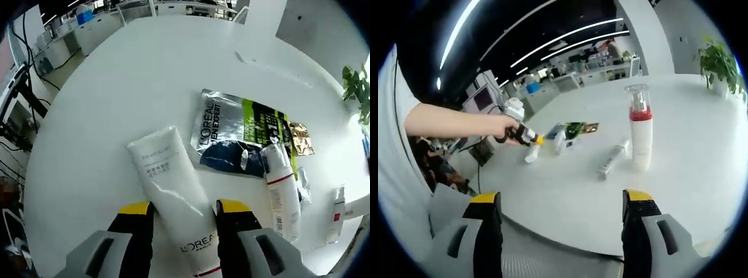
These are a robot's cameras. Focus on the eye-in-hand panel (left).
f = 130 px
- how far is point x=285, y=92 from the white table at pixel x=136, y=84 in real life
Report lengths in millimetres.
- About 311 millimeters.
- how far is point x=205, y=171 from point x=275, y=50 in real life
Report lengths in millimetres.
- About 575 millimeters.
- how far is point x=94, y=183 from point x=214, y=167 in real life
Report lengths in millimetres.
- About 145 millimeters.
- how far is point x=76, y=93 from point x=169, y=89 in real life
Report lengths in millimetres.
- About 204 millimeters.
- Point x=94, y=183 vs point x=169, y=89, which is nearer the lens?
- Closer: point x=94, y=183
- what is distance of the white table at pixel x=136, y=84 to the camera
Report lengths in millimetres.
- Estimated at 204 millimeters.
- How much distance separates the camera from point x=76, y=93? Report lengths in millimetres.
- About 200 millimeters from the camera.
